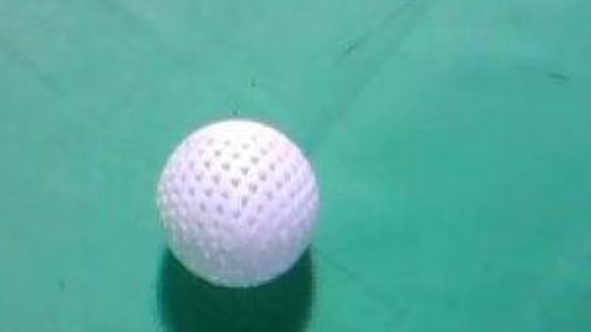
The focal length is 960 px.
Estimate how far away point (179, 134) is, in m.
0.27
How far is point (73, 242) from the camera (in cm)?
25.8
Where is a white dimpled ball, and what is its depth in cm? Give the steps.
Location: (236, 197)
Edge pixels: (238, 120), (238, 285)
Size in pixels = 285 - 120 = 165 px
Actual size ≈ 4.0 cm
Distance from the camera = focal length × actual size / size in pixels = 960 × 4.0 / 165 = 23.3 cm
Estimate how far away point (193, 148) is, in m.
0.23
